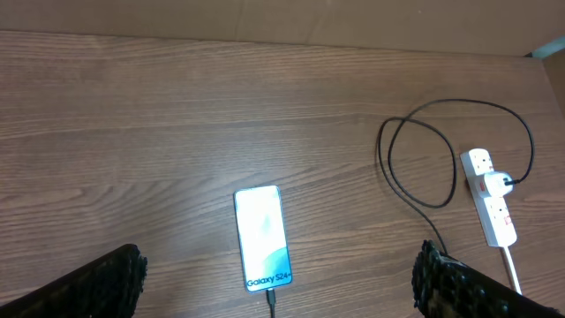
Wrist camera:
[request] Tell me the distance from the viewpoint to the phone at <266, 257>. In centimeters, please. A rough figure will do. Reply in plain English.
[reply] The camera sees the phone at <266, 257> at a depth of 46 centimeters.
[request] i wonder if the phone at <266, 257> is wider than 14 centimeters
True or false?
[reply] false
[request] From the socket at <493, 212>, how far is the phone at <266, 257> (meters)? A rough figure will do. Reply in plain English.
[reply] The phone at <266, 257> lies at a distance from the socket at <493, 212> of about 0.49 meters.
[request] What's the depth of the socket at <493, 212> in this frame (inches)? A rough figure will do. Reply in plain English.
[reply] The socket at <493, 212> is at a depth of 24 inches.
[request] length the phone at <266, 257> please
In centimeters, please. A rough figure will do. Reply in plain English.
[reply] The span of the phone at <266, 257> along its longest direction is 16 centimeters.
